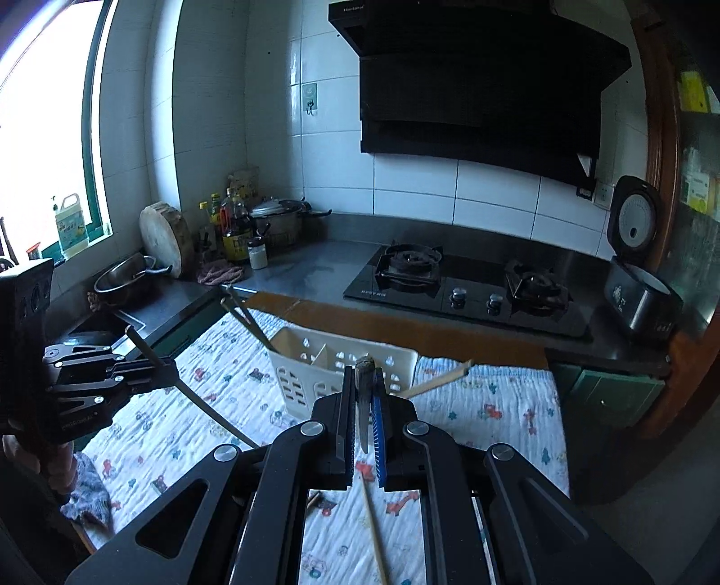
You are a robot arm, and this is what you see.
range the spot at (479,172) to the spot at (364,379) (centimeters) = 102.9
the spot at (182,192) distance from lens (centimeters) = 87.1
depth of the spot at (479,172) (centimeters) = 87.7
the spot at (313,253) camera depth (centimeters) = 106.7
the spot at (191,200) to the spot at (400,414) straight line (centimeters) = 118.5
